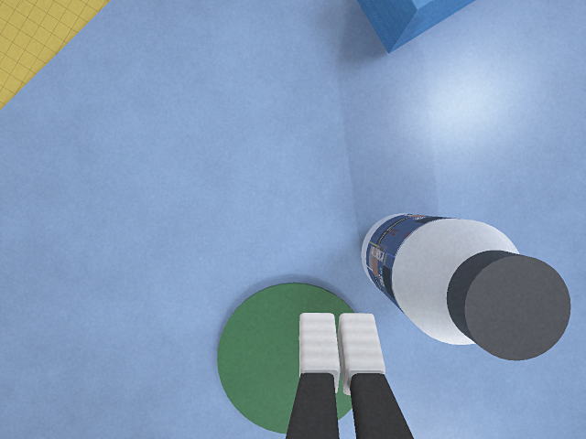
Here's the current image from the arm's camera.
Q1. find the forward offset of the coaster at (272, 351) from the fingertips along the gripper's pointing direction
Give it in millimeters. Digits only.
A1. 86

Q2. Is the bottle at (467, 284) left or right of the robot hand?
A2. right

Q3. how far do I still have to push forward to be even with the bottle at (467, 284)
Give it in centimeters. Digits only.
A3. 2.4

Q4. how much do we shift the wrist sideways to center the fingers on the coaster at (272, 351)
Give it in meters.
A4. 0.021 to the left

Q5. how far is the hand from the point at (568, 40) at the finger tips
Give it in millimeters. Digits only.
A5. 235

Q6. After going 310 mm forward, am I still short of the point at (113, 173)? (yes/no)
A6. No

